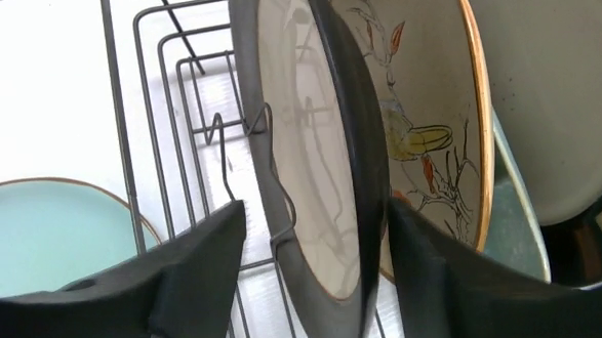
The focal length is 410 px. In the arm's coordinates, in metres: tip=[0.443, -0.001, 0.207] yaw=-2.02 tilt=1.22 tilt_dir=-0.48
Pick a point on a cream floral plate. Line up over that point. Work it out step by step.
Cream floral plate: pixel (420, 92)
Spot straight below the gripper: (306, 258)
Offset right in the picture ≈ 0.056 m
Offset up in the picture ≈ 0.069 m
Picture right, in the arm's axes = (cos(yaw), sin(yaw)) = (cos(-2.02), sin(-2.02)) = (-0.434, -0.901)
Picture up, in the arm's axes = (-sin(yaw), cos(yaw)) = (0.901, -0.434)
Move = offset right × picture right + offset up × picture up = 0.056 × (-0.434, -0.901) + 0.069 × (0.901, -0.434) = (0.038, -0.080) m
Goal = tip + move = (0.443, -0.001) + (0.038, -0.080) = (0.481, -0.081) m
Length of the move = √(0.038² + (-0.080)²) = 0.089 m
Already lined up (within 0.02 m)? 0.089 ≥ 0.02, so no
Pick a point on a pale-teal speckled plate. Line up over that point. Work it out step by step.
Pale-teal speckled plate: pixel (518, 220)
Spot straight below the gripper: (306, 258)
Offset right in the picture ≈ 0.098 m
Offset up in the picture ≈ 0.003 m
Picture right, in the arm's axes = (cos(yaw), sin(yaw)) = (cos(-2.02), sin(-2.02)) = (-0.434, -0.901)
Picture up, in the arm's axes = (-sin(yaw), cos(yaw)) = (0.901, -0.434)
Move = offset right × picture right + offset up × picture up = 0.098 × (-0.434, -0.901) + 0.003 × (0.901, -0.434) = (-0.040, -0.090) m
Goal = tip + move = (0.443, -0.001) + (-0.040, -0.090) = (0.403, -0.091) m
Length of the move = √((-0.040)² + (-0.090)²) = 0.098 m
Already lined up (within 0.02 m)? 0.098 ≥ 0.02, so no
